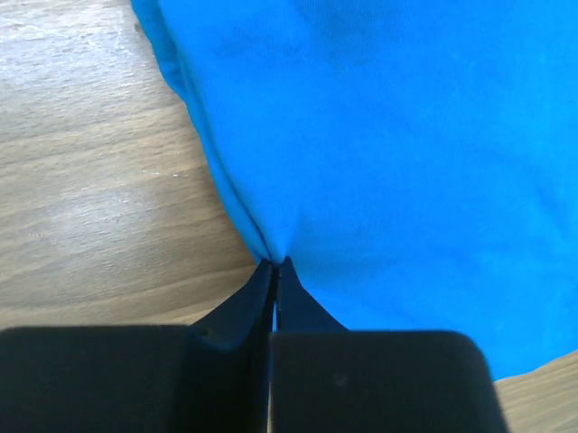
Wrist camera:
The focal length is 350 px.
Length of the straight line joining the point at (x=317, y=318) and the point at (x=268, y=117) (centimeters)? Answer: 6.7 cm.
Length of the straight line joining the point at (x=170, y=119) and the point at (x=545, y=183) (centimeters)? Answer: 15.6 cm.
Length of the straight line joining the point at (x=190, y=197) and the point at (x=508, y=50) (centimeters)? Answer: 12.7 cm.
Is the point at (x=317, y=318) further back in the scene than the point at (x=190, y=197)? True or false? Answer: False.
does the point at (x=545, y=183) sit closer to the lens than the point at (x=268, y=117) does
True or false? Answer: False.
